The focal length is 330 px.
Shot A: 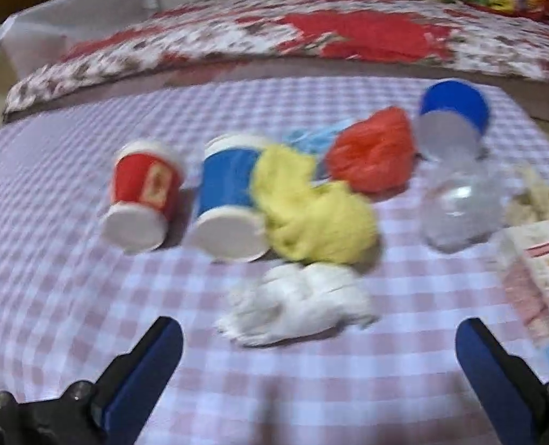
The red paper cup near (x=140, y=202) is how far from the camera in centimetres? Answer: 24.3
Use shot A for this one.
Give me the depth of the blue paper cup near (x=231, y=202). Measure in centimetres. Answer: 21.5
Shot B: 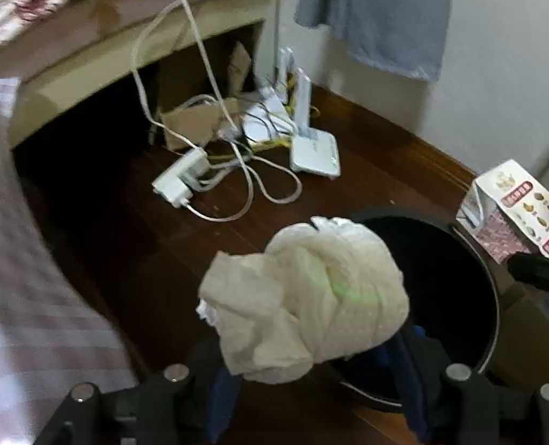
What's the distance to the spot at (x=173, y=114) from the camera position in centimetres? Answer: 73.9
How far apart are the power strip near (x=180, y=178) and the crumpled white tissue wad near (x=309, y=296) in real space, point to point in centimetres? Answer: 65.9
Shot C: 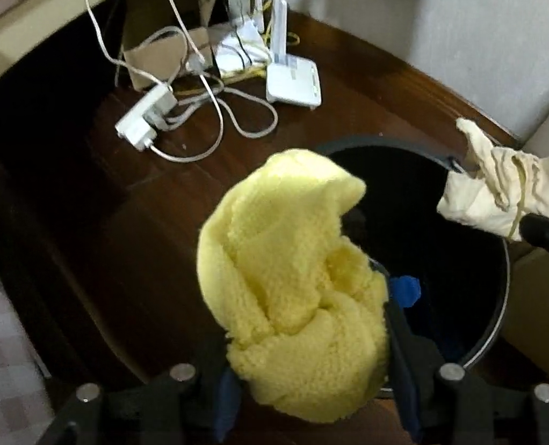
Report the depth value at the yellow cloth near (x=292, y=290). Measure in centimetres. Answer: 9.1
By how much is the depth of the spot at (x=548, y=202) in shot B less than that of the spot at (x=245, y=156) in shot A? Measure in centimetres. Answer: 8.9
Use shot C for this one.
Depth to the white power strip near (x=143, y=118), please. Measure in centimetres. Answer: 58.4
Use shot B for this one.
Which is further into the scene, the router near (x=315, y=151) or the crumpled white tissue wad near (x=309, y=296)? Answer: router
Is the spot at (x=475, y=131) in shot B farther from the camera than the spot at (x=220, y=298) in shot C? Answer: yes
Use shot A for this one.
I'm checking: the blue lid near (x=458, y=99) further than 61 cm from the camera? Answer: no
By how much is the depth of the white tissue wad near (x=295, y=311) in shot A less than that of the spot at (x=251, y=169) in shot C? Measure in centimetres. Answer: 41.3
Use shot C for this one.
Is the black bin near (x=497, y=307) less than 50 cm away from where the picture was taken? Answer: yes
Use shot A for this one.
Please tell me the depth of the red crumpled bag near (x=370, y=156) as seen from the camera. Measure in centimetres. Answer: 25.5
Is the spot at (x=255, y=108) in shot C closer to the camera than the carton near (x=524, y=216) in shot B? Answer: no
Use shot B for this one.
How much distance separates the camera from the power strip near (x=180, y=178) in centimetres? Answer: 69.5
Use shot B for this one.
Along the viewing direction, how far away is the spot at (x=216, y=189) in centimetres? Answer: 73.7
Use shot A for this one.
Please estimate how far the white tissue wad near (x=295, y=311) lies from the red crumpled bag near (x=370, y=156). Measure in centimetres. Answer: 14.7
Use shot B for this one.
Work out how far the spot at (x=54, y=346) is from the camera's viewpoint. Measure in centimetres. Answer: 13.6
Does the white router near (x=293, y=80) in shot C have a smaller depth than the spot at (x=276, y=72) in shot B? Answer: yes
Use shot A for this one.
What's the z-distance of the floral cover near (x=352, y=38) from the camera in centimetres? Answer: 50.9
